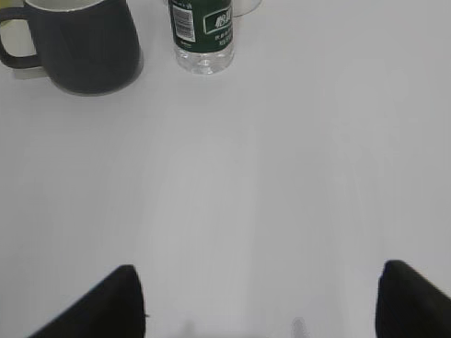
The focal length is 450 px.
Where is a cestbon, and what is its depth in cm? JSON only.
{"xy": [202, 31], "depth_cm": 39.3}
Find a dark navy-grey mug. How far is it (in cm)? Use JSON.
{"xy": [77, 47], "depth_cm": 36.0}
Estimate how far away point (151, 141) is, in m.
0.37
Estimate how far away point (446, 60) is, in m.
0.44
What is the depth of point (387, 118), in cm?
39.0
